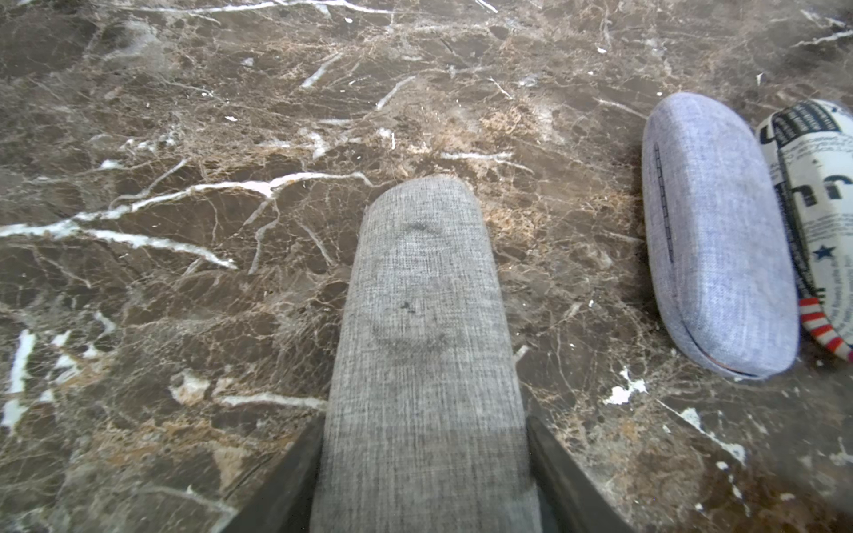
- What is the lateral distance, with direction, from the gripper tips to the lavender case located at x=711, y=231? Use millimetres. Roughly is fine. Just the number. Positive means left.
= -136
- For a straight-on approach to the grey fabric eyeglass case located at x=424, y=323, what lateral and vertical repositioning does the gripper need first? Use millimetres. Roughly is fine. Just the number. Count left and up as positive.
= (0, 28)
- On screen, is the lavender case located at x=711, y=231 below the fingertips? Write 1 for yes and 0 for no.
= 0
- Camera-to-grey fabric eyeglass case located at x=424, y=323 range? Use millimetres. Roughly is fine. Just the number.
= 98
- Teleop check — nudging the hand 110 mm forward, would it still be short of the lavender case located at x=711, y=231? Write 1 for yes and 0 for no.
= 0
